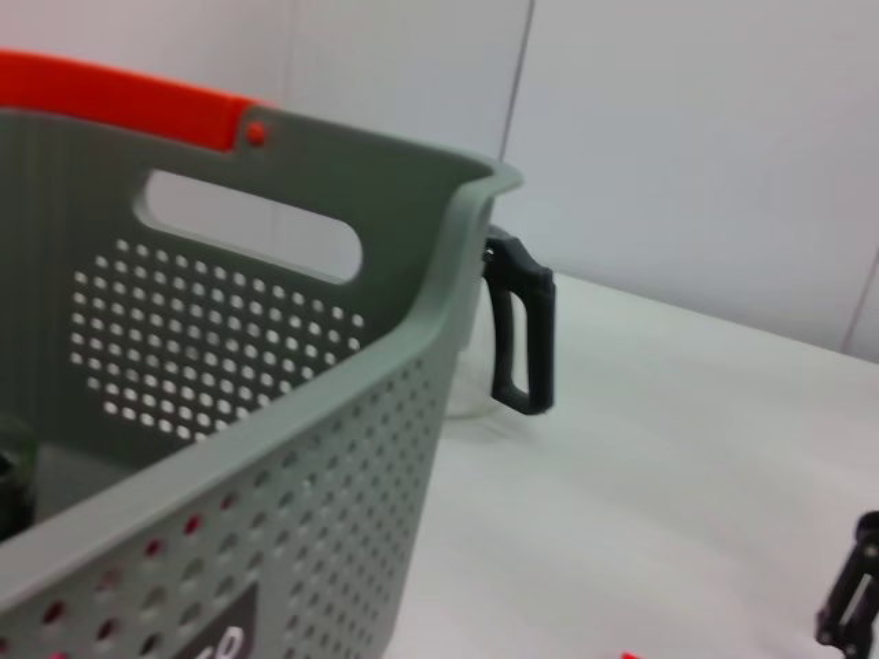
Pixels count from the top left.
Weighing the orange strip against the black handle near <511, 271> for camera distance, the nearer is the orange strip.
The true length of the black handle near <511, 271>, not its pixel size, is 0.103 meters.
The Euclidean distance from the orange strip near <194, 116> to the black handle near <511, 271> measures 0.206 meters.
